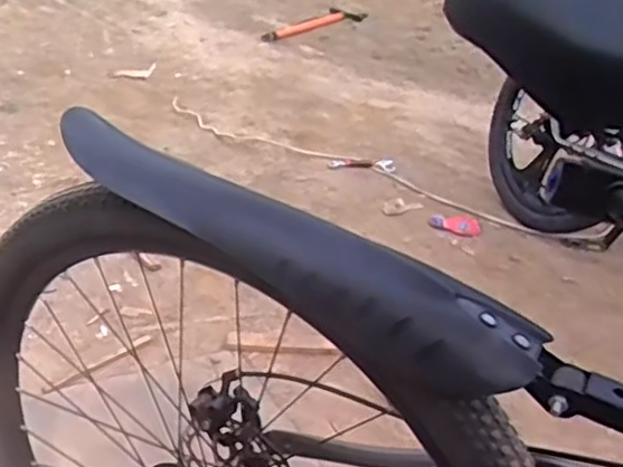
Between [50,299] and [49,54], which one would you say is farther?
[49,54]

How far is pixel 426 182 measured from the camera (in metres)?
1.92

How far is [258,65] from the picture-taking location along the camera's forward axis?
8.915ft

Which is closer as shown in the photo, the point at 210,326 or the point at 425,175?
the point at 210,326

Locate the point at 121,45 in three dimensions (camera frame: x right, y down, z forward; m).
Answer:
(-0.749, -0.742, 2.739)

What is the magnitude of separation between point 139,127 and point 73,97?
269 millimetres

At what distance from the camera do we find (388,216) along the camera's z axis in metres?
1.75

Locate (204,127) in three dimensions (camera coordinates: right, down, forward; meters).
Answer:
(-0.329, -0.323, 2.142)

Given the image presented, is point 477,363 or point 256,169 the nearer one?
point 477,363

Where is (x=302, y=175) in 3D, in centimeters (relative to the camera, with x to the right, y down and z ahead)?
(-2.4, -15.3, 187.2)

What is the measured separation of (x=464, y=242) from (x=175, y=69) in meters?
1.37

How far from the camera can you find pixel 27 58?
8.388ft

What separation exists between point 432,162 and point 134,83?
3.469 feet

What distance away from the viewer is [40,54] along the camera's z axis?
2.60 meters

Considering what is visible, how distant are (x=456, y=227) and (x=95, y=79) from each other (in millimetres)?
1391

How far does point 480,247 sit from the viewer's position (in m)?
1.62

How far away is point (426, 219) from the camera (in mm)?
1732

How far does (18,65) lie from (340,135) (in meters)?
1.25

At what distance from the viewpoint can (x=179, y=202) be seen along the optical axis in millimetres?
496

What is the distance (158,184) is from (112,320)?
2.883ft

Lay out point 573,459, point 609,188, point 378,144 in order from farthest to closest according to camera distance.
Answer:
1. point 378,144
2. point 573,459
3. point 609,188

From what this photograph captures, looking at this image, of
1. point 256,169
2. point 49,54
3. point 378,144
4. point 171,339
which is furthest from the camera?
point 49,54

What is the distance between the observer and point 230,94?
94.37 inches
